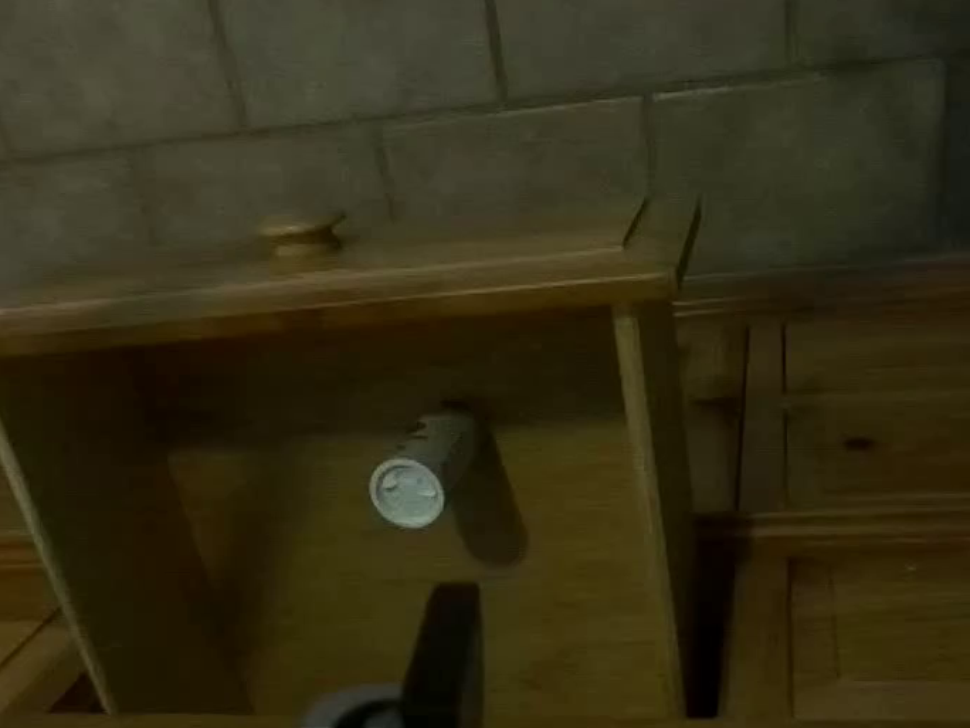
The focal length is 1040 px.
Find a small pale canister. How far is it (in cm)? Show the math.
Location: (421, 471)
Opposite edges: (385, 517), (473, 418)
Size in the image = sqrt((473 - 385)**2 + (517 - 418)**2) = 132 px
Actual size ~ 7.3 cm
Distance from the camera = focal length * actual size / size in the image = 1040 * 7.3 / 132 = 57.5 cm
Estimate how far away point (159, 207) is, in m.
1.223
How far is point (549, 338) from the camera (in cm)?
56.4
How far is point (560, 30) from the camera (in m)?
1.062
